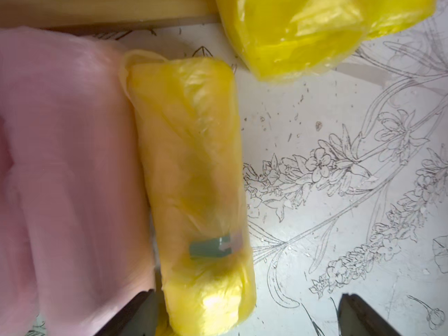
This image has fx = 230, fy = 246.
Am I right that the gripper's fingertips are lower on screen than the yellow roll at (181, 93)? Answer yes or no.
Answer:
yes
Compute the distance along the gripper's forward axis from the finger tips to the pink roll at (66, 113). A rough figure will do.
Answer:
3 cm
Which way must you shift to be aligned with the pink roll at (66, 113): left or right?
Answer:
left
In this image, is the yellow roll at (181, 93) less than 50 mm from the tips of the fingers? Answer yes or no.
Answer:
no
